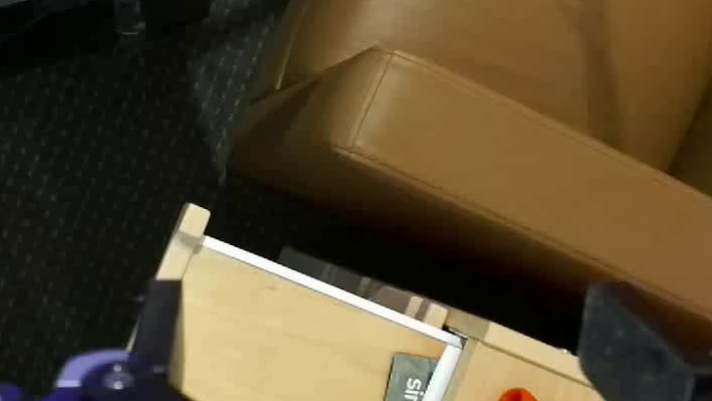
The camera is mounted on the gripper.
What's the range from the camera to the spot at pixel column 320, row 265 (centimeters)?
About 98.4 cm.
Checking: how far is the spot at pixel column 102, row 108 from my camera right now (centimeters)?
Roughly 120.2 cm from the viewpoint.
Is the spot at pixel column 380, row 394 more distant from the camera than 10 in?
Yes
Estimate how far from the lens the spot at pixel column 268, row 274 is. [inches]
22.8 in from the camera.
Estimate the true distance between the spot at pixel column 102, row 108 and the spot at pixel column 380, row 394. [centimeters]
80.4 cm
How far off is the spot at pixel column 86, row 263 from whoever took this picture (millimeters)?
The depth is 1203 mm.
